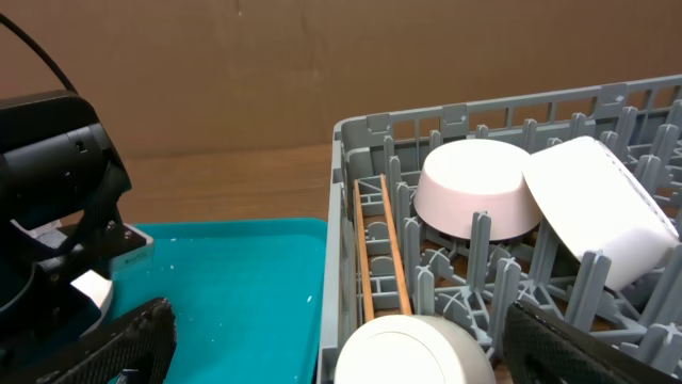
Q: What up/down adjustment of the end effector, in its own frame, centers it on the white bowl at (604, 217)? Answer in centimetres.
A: 3.3 down
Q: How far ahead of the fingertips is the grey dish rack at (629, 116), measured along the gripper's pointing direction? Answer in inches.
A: 12.3
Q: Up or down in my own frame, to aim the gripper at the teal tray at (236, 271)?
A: down
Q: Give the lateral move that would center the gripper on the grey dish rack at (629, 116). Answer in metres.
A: 0.322 right
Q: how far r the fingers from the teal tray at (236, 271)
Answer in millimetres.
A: 299
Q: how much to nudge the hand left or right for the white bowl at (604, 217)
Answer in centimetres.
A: 16.7 right
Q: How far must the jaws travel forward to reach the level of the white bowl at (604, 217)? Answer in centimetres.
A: 11.9
